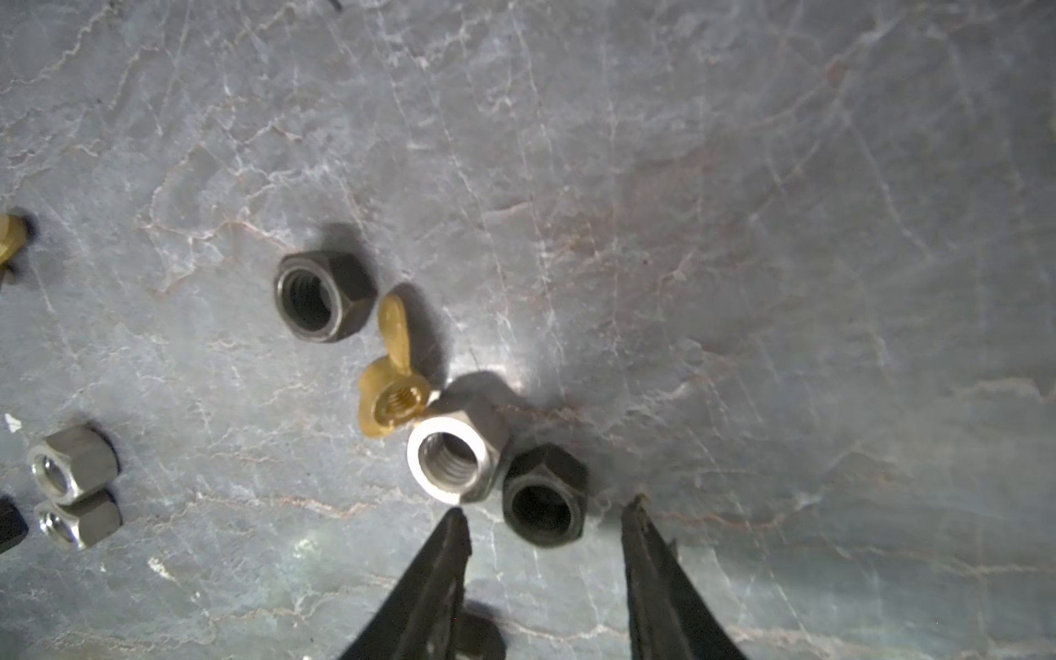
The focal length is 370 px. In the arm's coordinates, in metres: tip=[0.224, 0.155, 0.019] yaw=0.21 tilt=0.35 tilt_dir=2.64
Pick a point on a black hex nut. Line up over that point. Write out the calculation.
Black hex nut: pixel (543, 496)
Going straight down, the gripper lands at: (538, 527)
Offset right in the picture: about 0.000 m
Offset up in the picture: about 0.004 m
Picture right, in the arm's axes = (cos(yaw), sin(yaw)) = (cos(0.21), sin(0.21)) = (0.978, 0.208)
Picture up, in the arm's axes = (-sin(yaw), cos(yaw)) = (-0.208, 0.978)
Move = offset right * picture right + offset up * picture up = 0.000 * (0.978, 0.208) + 0.004 * (-0.208, 0.978) = (-0.001, 0.004) m
New position = tip + move = (0.224, 0.155) + (-0.001, 0.004) = (0.223, 0.159) m
Length of the move = sqrt((-0.001)^2 + 0.004^2) = 0.004 m
Lined up before moving (within 0.02 m)? 0.004 < 0.02, so yes
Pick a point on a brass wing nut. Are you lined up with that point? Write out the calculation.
Brass wing nut: pixel (394, 394)
Going straight down, the gripper lands at: (538, 527)
Offset right in the picture: about -0.037 m
Offset up in the picture: about 0.030 m
Picture right, in the arm's axes = (cos(yaw), sin(yaw)) = (cos(0.21), sin(0.21)) = (0.978, 0.208)
Picture up, in the arm's axes = (-sin(yaw), cos(yaw)) = (-0.208, 0.978)
Move = offset right * picture right + offset up * picture up = -0.037 * (0.978, 0.208) + 0.030 * (-0.208, 0.978) = (-0.042, 0.022) m
New position = tip + move = (0.224, 0.155) + (-0.042, 0.022) = (0.182, 0.177) m
Length of the move = sqrt((-0.042)^2 + 0.022^2) = 0.047 m
Lined up (within 0.02 m)? 0.047 >= 0.02, so no
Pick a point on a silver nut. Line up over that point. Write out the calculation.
Silver nut: pixel (452, 457)
Going straight down, the gripper lands at: (538, 527)
Offset right in the picture: about -0.027 m
Offset up in the picture: about 0.010 m
Picture right, in the arm's axes = (cos(yaw), sin(yaw)) = (cos(0.21), sin(0.21)) = (0.978, 0.208)
Picture up, in the arm's axes = (-sin(yaw), cos(yaw)) = (-0.208, 0.978)
Move = offset right * picture right + offset up * picture up = -0.027 * (0.978, 0.208) + 0.010 * (-0.208, 0.978) = (-0.028, 0.004) m
New position = tip + move = (0.224, 0.155) + (-0.028, 0.004) = (0.196, 0.159) m
Length of the move = sqrt((-0.028)^2 + 0.004^2) = 0.028 m
Lined up before moving (within 0.02 m)? 0.028 >= 0.02, so no
